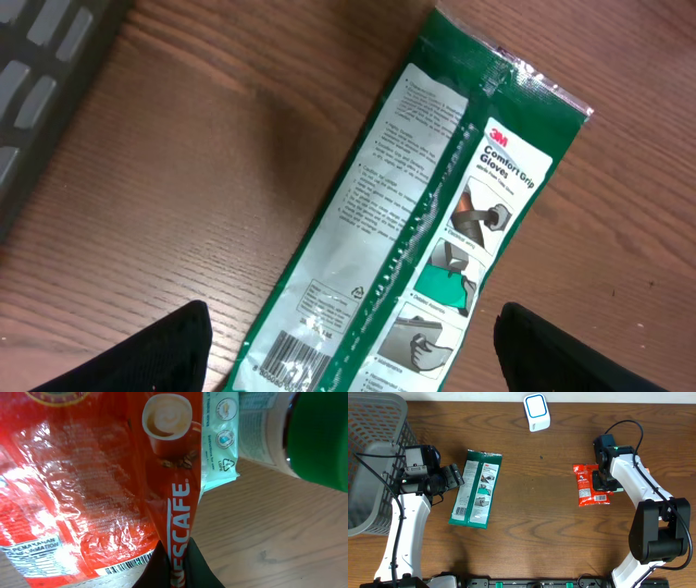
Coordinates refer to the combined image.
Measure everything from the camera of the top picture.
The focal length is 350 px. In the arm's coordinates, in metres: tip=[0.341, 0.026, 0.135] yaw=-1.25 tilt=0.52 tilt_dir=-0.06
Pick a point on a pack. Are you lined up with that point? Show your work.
Pack: pixel (436, 218)
Spot straight below the gripper: (305, 254)
Gap right in the image ≈ 0.086 m
Gap up in the image ≈ 0.024 m
Image right, in the arm's axes = (cos(yaw), sin(yaw)) = (cos(-1.25), sin(-1.25)) = (0.315, -0.949)
Image up, in the arm's axes = (-sin(yaw), cos(yaw)) = (0.949, 0.315)
Move = gap right × image right + gap up × image up = 0.086 × (0.315, -0.949) + 0.024 × (0.949, 0.315) = (0.050, -0.074) m
Goal = tip + move = (0.341, 0.026) + (0.050, -0.074) = (0.391, -0.048) m
Length of the move = √(0.050² + (-0.074)²) = 0.089 m
Lined up (within 0.02 m)? 0.089 ≥ 0.02, so no
